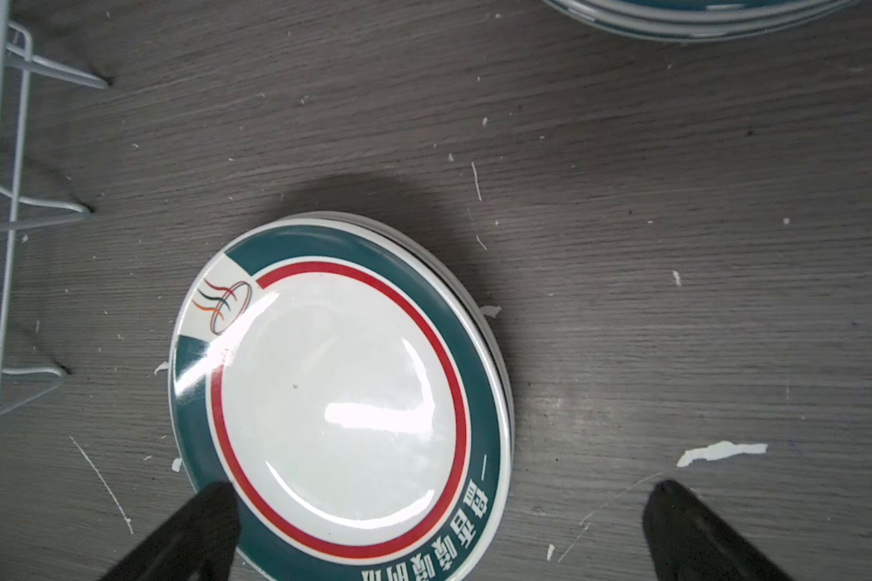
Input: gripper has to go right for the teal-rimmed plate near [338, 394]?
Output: Nope
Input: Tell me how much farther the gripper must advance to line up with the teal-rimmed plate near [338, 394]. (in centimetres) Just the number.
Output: 9.1
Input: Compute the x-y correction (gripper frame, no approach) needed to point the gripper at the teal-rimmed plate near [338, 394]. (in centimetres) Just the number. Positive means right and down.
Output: (-5.4, 5.7)
